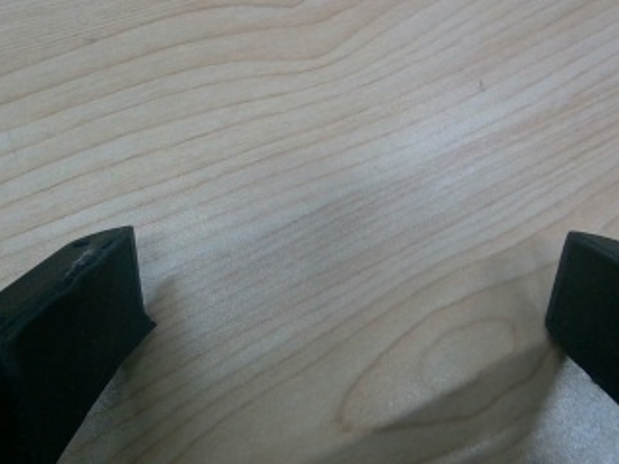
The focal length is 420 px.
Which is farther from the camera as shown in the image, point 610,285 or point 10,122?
point 10,122

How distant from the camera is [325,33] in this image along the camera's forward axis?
0.13 meters

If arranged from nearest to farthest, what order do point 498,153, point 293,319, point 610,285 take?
point 610,285
point 293,319
point 498,153

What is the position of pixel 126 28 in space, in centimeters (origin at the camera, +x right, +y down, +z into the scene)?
(-5.9, -6.5, 13.2)

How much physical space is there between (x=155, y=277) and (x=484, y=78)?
0.11m

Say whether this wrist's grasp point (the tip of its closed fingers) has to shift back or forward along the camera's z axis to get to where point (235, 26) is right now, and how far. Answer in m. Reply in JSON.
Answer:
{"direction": "forward", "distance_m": 0.021}

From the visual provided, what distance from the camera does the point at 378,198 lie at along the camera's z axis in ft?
0.35

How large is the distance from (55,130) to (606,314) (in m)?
0.14

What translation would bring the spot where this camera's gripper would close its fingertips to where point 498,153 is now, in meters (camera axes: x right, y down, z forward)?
(0.042, -0.028, 0.002)

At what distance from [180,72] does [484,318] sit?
10.8 centimetres

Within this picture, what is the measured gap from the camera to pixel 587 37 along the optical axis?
134 millimetres

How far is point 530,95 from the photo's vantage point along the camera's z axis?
0.405 ft

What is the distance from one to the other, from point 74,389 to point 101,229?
1.91 inches

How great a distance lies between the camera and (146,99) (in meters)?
0.12

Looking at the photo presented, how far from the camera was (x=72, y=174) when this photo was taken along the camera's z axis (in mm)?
109

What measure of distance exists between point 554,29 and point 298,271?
11.7 cm

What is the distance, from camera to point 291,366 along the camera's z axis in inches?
3.55

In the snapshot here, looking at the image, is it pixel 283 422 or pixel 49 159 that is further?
pixel 49 159

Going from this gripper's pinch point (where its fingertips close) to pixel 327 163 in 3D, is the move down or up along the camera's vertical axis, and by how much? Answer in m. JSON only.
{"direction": "up", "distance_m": 0.025}

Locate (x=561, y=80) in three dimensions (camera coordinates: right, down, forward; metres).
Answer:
(0.076, -0.046, 0.127)

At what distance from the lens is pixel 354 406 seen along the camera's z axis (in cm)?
8.7

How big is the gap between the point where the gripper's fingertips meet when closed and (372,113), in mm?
42

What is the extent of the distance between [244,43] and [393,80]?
4.8cm

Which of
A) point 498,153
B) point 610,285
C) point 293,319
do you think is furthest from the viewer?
point 498,153

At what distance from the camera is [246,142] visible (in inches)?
4.50

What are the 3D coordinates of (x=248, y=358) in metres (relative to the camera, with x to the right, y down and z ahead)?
(-0.013, 0.028, 0.091)

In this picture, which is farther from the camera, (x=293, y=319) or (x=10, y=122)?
(x=10, y=122)
